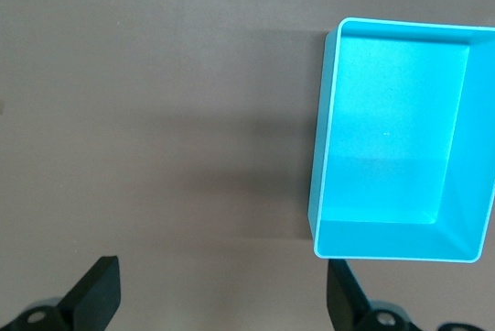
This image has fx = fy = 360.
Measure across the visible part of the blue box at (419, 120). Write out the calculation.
True span ≈ 29.5 cm
Opposite edges: (405, 259), (429, 24)
Apparent span = √((429 - 405)² + (259 - 24)²) = 236 px
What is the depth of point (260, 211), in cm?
57.4
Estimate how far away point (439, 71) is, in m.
0.518
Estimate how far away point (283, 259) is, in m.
0.594
